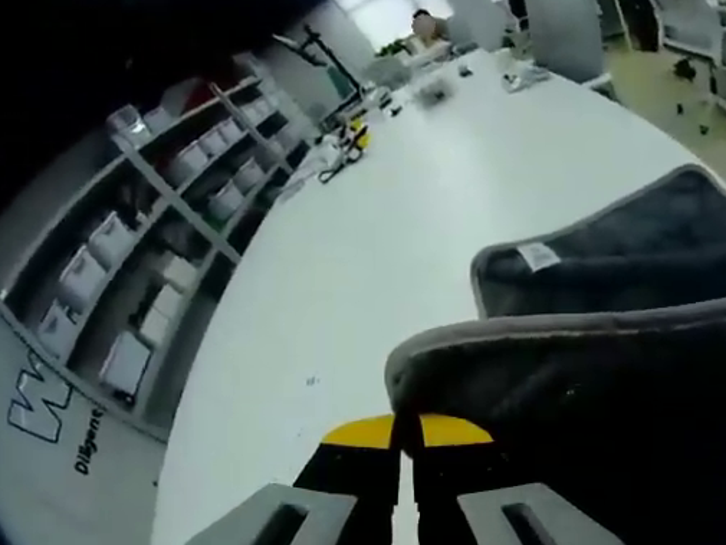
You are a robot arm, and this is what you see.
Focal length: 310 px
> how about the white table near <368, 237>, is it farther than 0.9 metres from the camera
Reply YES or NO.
NO.
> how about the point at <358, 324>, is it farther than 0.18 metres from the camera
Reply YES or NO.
YES.
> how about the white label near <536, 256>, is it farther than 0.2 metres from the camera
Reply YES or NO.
YES.
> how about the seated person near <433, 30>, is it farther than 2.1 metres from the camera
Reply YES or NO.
YES.
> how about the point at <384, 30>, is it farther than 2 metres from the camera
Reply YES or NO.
YES.
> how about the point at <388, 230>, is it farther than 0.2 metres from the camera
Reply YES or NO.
YES.
